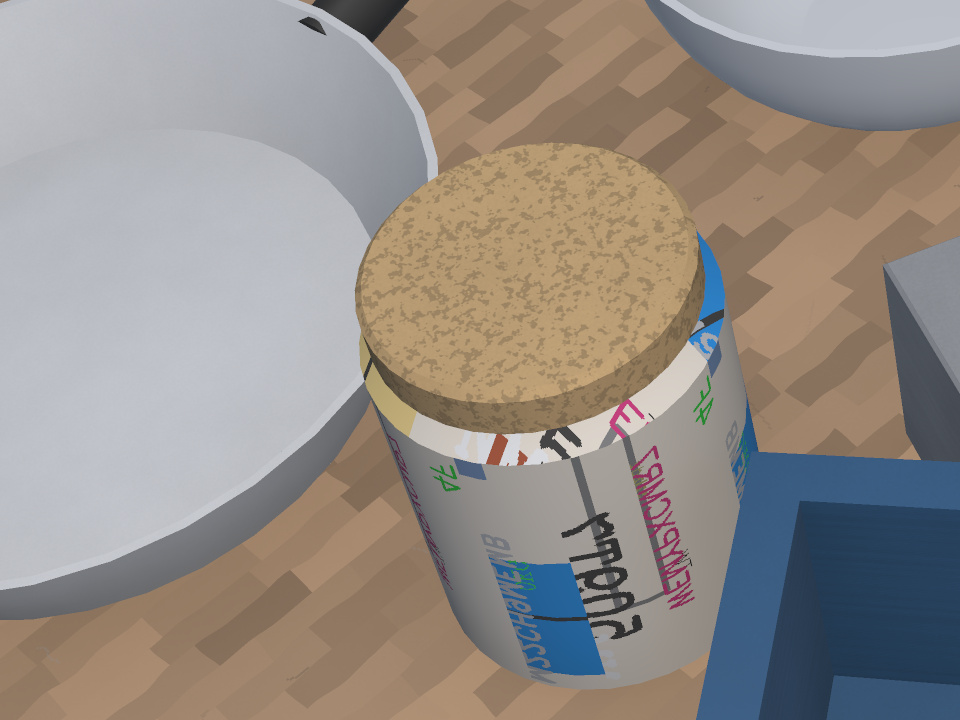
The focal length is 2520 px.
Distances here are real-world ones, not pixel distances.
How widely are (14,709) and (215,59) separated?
22.8cm

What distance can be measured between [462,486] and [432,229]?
62 mm

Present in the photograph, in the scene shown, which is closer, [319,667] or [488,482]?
[488,482]

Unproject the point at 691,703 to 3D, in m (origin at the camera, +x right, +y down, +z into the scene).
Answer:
(0.053, 0.086, 0.634)

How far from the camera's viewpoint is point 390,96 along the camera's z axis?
0.745m

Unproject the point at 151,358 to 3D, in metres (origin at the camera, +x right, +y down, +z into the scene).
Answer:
(-0.097, 0.000, 0.747)

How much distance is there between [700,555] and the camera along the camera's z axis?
609 millimetres

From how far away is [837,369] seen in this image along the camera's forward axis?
694 mm

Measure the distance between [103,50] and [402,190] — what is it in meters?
0.132

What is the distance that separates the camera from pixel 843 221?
72.9 centimetres

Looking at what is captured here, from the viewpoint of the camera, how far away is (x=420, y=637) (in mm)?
665

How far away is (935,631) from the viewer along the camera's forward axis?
0.601 m

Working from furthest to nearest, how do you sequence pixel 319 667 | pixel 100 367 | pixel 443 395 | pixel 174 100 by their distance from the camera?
pixel 174 100, pixel 100 367, pixel 319 667, pixel 443 395

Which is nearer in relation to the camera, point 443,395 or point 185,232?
point 443,395

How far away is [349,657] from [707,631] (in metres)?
0.099

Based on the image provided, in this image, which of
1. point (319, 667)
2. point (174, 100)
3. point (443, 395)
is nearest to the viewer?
point (443, 395)

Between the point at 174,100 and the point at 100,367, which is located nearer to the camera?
the point at 100,367

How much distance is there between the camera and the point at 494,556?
0.600m

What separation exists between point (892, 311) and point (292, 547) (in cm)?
17.9

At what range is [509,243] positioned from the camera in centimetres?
58.6

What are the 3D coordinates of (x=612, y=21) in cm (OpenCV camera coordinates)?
(4.2, -10.8, 80.7)

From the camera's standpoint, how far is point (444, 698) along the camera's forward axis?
65.1cm

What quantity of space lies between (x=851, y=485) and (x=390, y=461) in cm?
17.3
